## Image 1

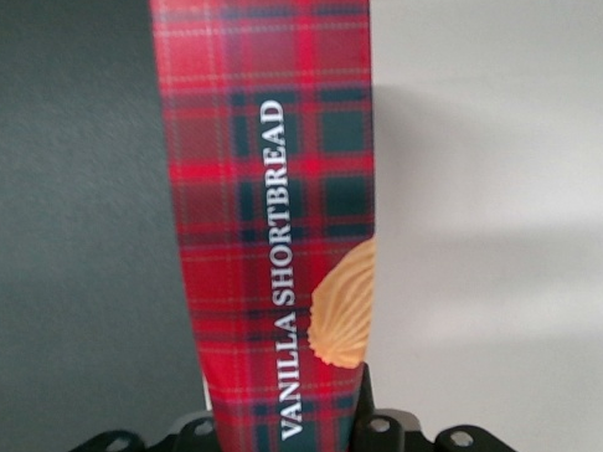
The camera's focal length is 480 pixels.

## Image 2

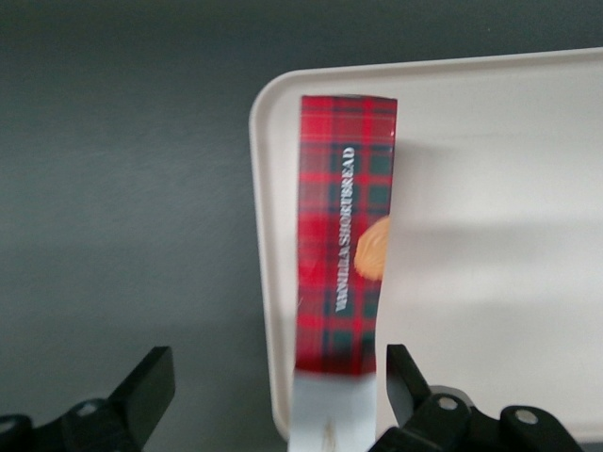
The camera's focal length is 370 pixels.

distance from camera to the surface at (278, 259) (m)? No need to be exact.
0.26 metres.
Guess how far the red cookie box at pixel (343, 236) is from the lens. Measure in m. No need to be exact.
0.15 metres.
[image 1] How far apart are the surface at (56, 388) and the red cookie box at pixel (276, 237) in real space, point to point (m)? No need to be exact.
0.20 metres.
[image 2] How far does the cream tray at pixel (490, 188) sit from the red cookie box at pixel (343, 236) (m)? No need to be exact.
0.15 metres.
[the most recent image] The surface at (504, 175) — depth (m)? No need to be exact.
0.25 metres.
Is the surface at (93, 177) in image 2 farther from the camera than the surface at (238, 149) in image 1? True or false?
True.
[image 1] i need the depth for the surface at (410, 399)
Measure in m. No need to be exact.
0.23 metres.
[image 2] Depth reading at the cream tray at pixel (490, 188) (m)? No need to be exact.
0.25 metres.
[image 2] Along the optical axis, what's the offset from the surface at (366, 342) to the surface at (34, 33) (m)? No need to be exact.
0.10 metres.
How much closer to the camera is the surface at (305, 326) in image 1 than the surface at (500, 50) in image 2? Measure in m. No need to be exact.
0.15 metres.
